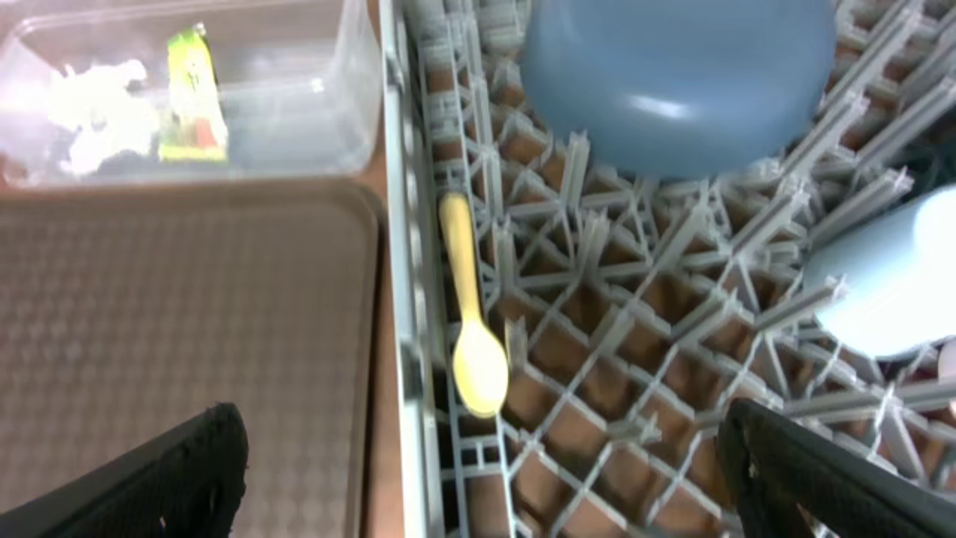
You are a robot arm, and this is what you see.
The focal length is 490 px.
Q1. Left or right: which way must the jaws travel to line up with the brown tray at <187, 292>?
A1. left

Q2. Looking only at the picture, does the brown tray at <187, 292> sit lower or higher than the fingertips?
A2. higher

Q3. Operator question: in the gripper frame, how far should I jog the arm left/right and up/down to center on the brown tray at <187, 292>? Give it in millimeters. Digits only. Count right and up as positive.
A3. [-221, -100]

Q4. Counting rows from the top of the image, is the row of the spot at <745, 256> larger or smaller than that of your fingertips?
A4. smaller

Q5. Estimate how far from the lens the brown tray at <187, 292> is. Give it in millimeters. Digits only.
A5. 368

